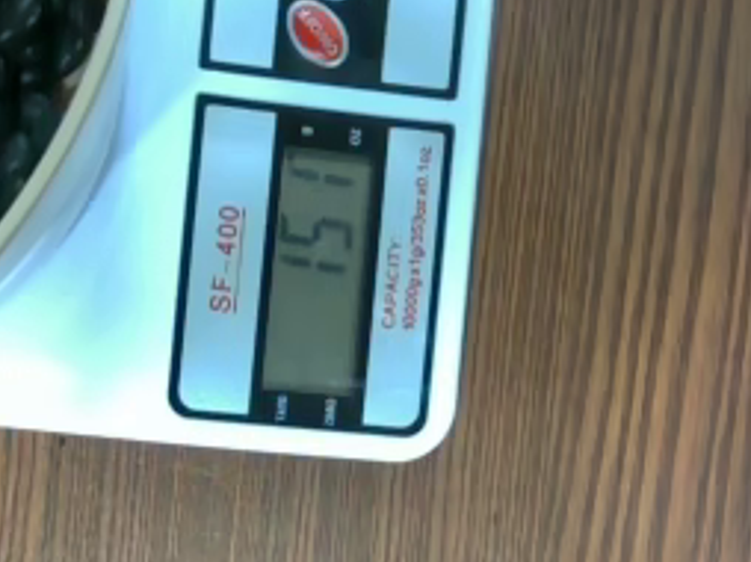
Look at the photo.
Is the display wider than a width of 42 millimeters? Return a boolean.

False

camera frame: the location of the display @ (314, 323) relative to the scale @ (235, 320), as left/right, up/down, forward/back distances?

Right 17 millimeters, down 1 millimeter, forward 2 millimeters.

